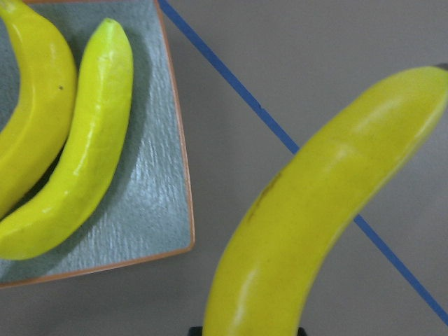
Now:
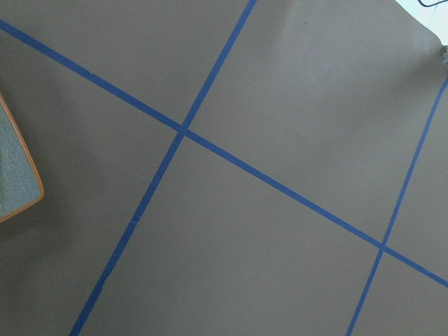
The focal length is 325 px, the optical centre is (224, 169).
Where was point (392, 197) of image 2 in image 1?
out of view
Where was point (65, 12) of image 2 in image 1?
[259, 37]
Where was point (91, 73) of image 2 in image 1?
[264, 110]
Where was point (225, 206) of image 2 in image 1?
[362, 302]
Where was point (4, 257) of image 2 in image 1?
[114, 288]
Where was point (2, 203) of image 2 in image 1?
[145, 239]
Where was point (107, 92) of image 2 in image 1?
[275, 134]
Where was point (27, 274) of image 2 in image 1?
[131, 315]
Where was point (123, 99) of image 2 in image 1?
[289, 146]
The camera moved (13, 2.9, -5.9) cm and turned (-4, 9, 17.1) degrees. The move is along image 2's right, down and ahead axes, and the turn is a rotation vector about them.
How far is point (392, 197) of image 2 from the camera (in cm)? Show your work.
In image 1: out of view, so can't triangulate
Estimated depth ≈ 57.3 cm
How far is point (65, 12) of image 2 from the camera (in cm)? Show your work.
In image 1: (259, 37)
Lens distortion: small
With the camera's turn undone = (259, 37) rotated by (4, -9, -17.1) degrees = (164, 12)
Parallax in x = 164 - 65 = 99 px
Pixels from centre = 164 - 224 = -60 px
Depth = (focal length · move right - pixels from centre · move ahead) / parallax = (325 · 13 - (-60) · (-5.9)) / 99 = (4225 - 354) / 99 = 3871 / 99 = 39.1 cm
